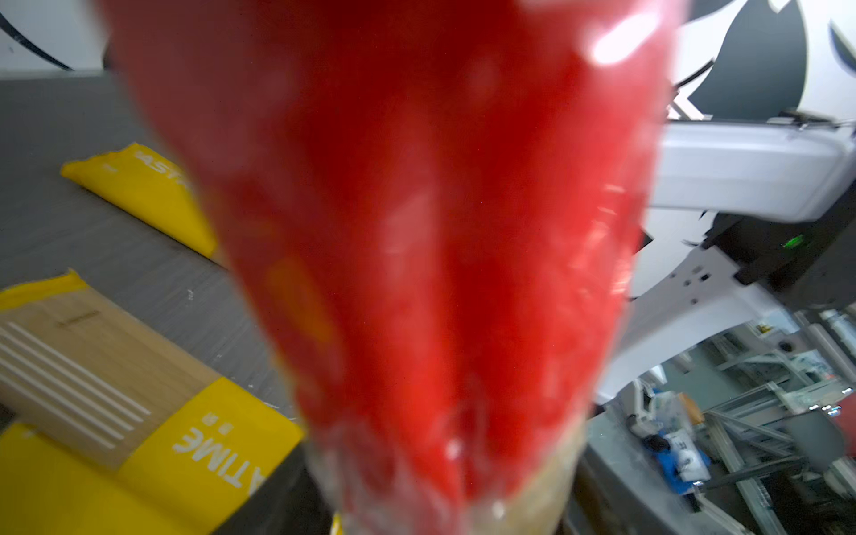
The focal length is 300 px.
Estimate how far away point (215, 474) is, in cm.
20.3
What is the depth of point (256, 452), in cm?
22.4
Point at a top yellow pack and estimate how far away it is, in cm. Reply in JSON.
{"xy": [132, 177], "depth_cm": 32.6}
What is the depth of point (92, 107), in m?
0.378
